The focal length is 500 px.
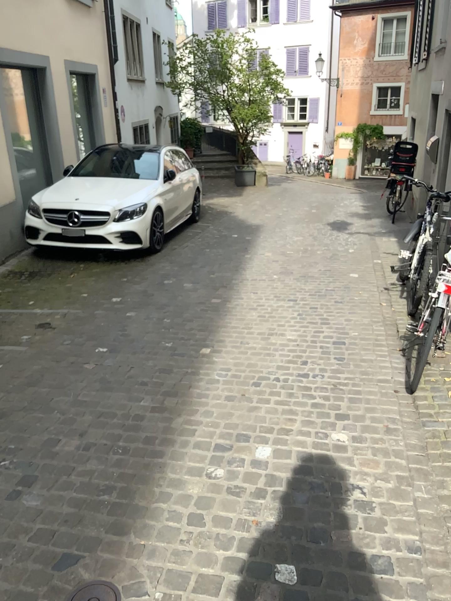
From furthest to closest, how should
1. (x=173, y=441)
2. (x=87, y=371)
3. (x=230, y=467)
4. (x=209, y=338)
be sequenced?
(x=209, y=338) → (x=87, y=371) → (x=173, y=441) → (x=230, y=467)

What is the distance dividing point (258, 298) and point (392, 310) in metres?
1.23

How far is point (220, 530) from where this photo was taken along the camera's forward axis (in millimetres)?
2053

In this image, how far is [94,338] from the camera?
406cm

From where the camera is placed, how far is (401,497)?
7.30 ft

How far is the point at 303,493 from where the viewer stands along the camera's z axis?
7.41 feet

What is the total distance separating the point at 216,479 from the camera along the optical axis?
236 cm

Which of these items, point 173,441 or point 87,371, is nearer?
point 173,441

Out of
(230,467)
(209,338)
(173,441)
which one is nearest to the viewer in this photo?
(230,467)

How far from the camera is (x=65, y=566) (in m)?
1.89

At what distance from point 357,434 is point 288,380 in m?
0.70

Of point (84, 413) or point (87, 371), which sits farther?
point (87, 371)

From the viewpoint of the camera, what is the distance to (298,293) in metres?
4.93

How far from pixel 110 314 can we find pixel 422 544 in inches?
128

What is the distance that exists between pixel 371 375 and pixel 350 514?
1358 millimetres

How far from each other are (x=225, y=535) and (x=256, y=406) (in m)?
1.04

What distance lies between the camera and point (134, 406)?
119 inches

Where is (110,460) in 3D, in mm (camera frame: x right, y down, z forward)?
(-567, 827, 2508)

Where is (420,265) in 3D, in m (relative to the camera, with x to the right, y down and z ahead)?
(1.73, -0.25, 4.45)

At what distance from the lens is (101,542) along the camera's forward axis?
1999 mm

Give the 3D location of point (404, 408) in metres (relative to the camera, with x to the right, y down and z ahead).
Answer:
(1.05, 0.67, 2.95)

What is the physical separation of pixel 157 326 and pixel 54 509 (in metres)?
2.21
